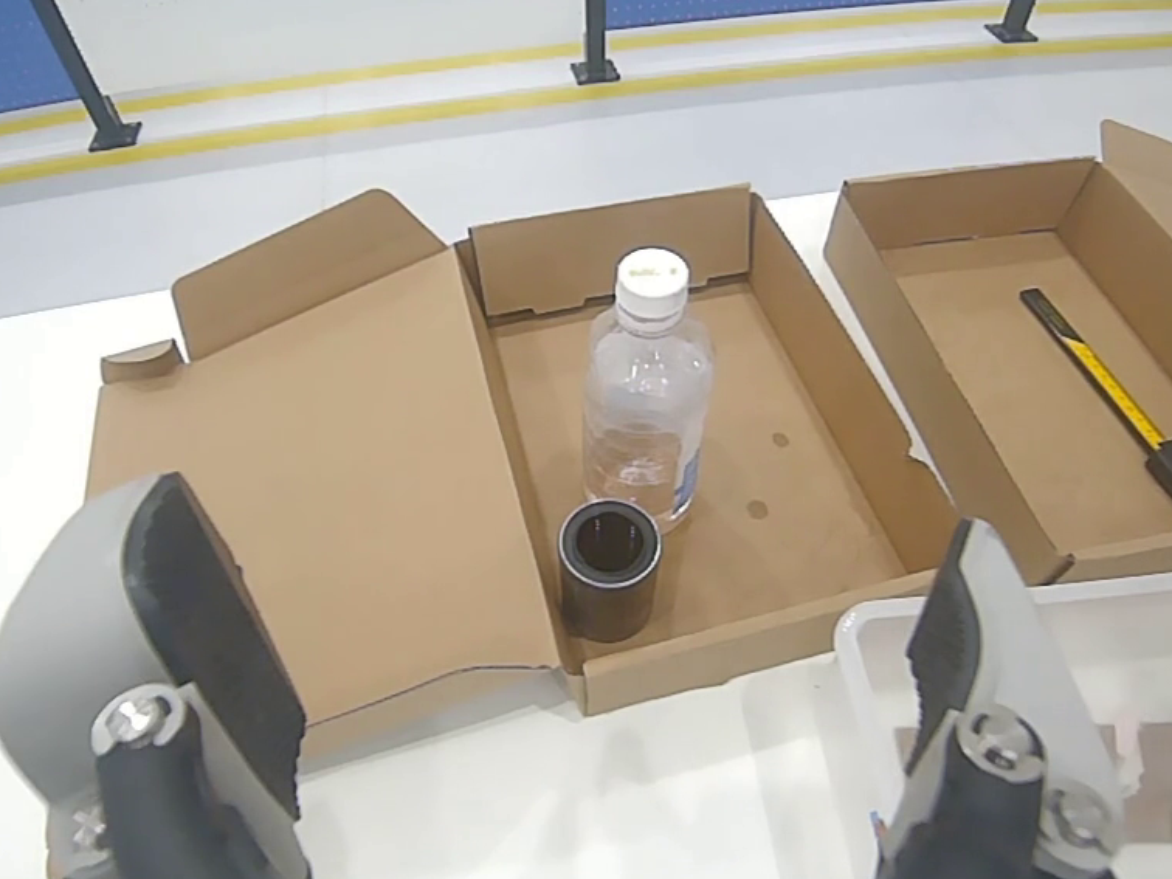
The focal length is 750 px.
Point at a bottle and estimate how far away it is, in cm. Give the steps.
Location: (645, 352)
Opposite edges: (585, 380), (709, 394)
Apparent span = √((709 - 585)² + (394 - 380)²) = 125 px
Real span ≈ 5.9 cm
Depth = focal length × real span / apparent span = 750 × 5.9 / 125 = 35.4 cm
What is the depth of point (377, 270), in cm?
50.3
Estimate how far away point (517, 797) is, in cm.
36.9
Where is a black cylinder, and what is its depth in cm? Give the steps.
Location: (611, 546)
Opposite edges: (561, 572), (656, 572)
Apparent span = 656 - 561 = 95 px
Real span ≈ 4.5 cm
Depth = focal length × real span / apparent span = 750 × 4.5 / 95 = 35.5 cm
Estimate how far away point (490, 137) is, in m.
2.156
